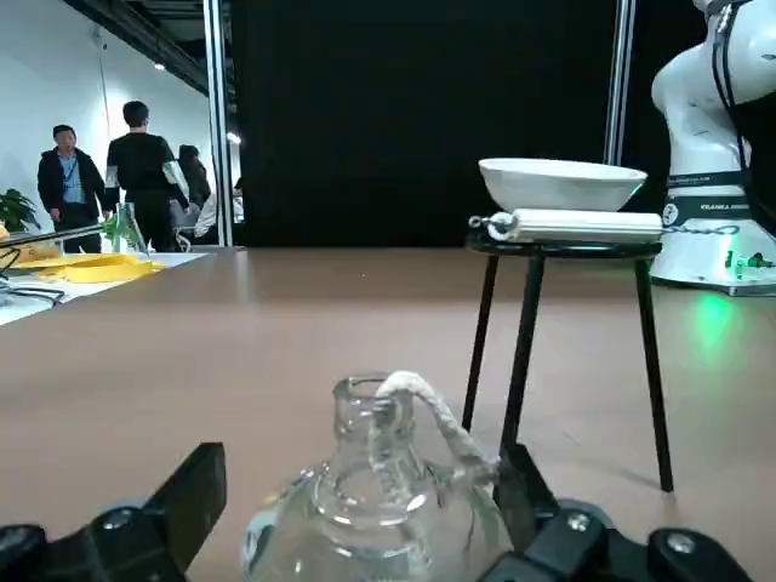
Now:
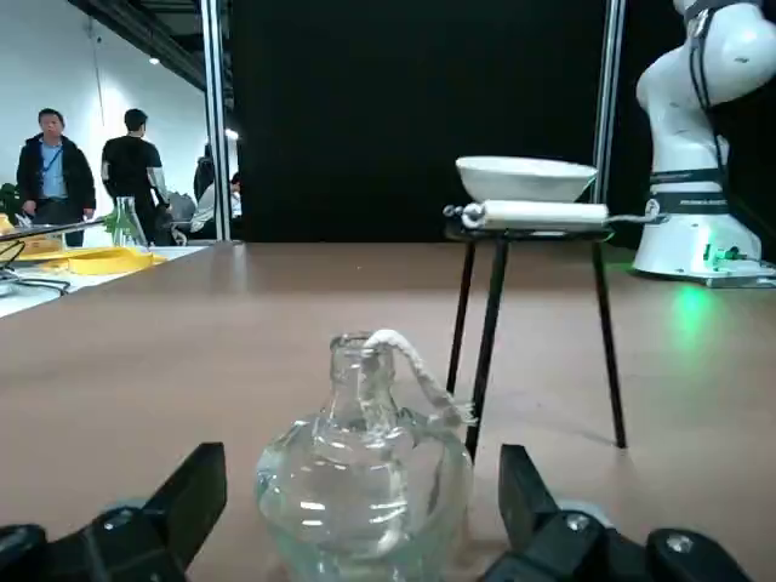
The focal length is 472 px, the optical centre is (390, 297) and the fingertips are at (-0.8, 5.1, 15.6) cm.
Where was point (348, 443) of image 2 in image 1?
[356, 518]
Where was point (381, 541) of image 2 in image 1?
out of view
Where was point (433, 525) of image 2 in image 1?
out of view
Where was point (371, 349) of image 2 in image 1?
[387, 400]
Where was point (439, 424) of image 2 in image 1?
[467, 482]
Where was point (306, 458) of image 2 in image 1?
[304, 531]
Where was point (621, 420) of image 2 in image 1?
[668, 460]
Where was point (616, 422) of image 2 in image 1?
[661, 461]
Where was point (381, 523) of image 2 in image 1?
out of view
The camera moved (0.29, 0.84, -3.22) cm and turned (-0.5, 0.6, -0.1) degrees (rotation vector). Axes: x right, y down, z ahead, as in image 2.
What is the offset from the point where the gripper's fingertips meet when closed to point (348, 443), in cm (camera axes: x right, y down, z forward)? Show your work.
Same point in image 1: (356, 518)
Lens distortion: small
Corrected for the turn = (356, 518) rotated by (0.5, -0.6, 0.1) degrees = (351, 513)
Parallax in y = 513 − 443 = 70 px
Pixels from centre = 513 − 297 = 216 px
Depth = (focal length × move down − pixels from centre × move ahead) / parallax = (472 × 0.84 − 216 × (-3.22)) / 70 = (396.48 − (-695.52)) / 70 = 1092 / 70 = 15.6 cm
Right of the camera = (x − centre x) × depth / focal length = (348 − 390) × 15.6 / 472 = -1.4 cm
Down from the camera = (y − centre y) × depth / focal length = (443 − 297) × 15.6 / 472 = 4.8 cm
Offset = (right, down, depth) − fingertips = (-1.4, 4.8, 15.6) − (-0.8, 5.1, 15.6) = (-0.6, -0.3, 0.0) cm
Between the fingers? yes
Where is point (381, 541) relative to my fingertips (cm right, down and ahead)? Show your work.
Same point in image 1: out of view, so can't triangulate
Estimated depth ≈ 15.0 cm
Right of the camera = (x − centre x) × depth / focal length = (381 − 390) × 15.0 / 472 = -0.3 cm
Down from the camera = (y − centre y) × depth / focal length = (541 − 297) × 15.0 / 472 = 7.8 cm
Offset = (right, down, depth) − fingertips = (-0.3, 7.8, 15.0) − (-0.8, 5.1, 15.6) = (0.5, 2.7, -0.6) cm
Between the fingers? no
